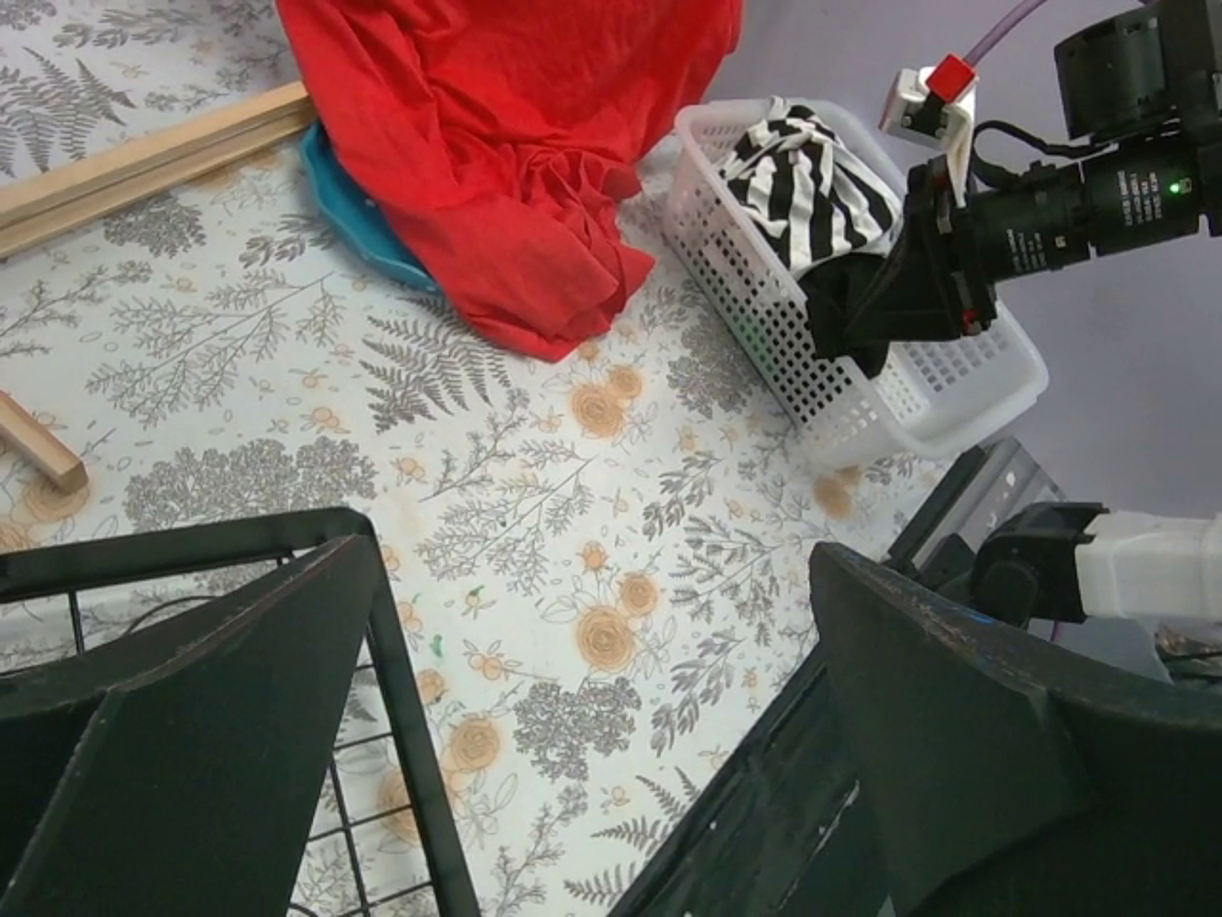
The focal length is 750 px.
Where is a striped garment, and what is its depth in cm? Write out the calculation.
Pixel: (816, 201)
Edge pixels: (744, 134), (863, 253)
Apparent size = √((863 - 744)² + (253 - 134)²) = 168 px
Actual size ≈ 14.9 cm
Depth = focal length × actual size / apparent size = 750 × 14.9 / 168 = 66.5 cm
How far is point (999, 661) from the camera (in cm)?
8.4
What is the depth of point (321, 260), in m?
0.509
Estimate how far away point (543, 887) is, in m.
0.389
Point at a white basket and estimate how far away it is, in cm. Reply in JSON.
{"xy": [944, 396], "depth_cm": 73.0}
